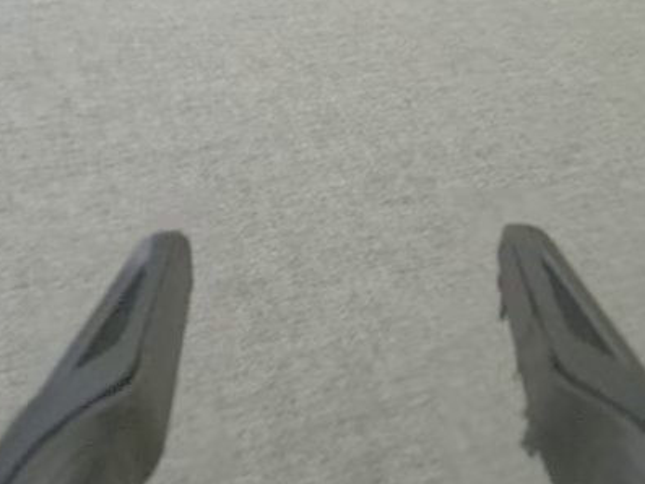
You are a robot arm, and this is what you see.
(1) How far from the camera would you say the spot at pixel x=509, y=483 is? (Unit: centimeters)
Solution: It's roughly 14.5cm from the lens.
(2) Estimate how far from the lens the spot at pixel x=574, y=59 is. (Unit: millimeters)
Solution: Estimated at 250mm.
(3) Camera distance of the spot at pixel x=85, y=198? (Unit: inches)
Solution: Around 7.0in.
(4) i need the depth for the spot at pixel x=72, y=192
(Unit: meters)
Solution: About 0.180m from the camera.
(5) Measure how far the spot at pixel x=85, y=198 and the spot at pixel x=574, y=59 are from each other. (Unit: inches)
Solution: Around 6.3in.
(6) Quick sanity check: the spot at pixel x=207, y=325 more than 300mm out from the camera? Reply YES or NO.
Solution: NO
